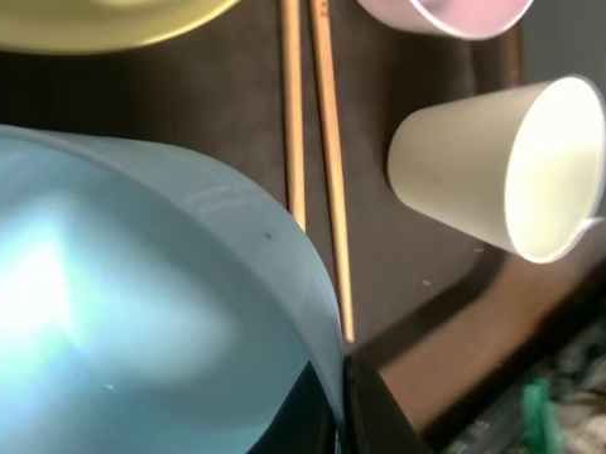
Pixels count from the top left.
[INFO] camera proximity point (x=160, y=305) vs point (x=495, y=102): point (x=160, y=305)
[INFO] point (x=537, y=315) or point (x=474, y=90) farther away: point (x=537, y=315)
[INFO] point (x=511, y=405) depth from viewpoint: 32.1 cm
